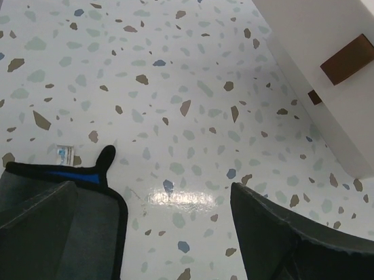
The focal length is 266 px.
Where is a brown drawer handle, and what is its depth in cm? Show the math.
Pixel: (349, 59)
Endpoints: (341, 49), (357, 70)
Size in the image = sqrt((357 - 341)^2 + (70 - 49)^2) = 26 px
Physical size: about 1.9 cm
Distance = focal length * physical size / size in the image = 266 * 1.9 / 26 = 19.4 cm
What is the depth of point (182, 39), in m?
0.415
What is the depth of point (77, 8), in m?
0.400
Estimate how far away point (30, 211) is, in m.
0.098
